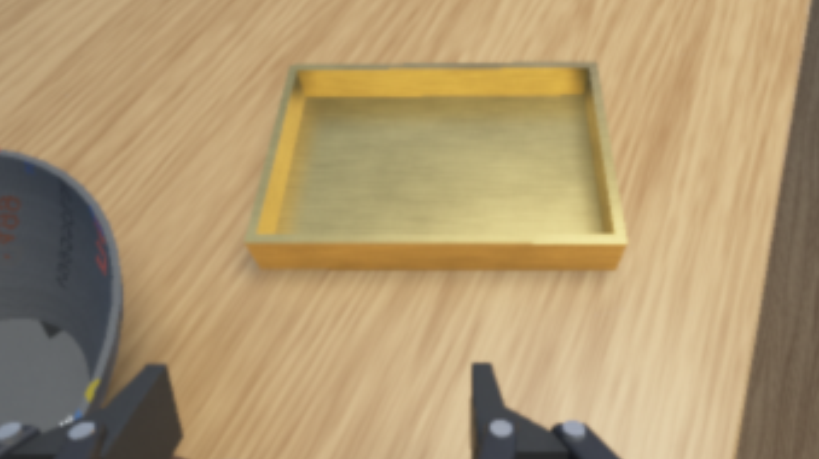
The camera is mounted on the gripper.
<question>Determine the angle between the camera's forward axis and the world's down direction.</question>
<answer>33°</answer>
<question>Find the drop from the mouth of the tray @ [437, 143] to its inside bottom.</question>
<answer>1.9cm</answer>
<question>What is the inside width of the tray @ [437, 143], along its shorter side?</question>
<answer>10.0cm</answer>
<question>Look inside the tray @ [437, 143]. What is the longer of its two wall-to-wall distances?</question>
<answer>15.0cm</answer>
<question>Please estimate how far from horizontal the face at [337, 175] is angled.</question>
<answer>0°</answer>
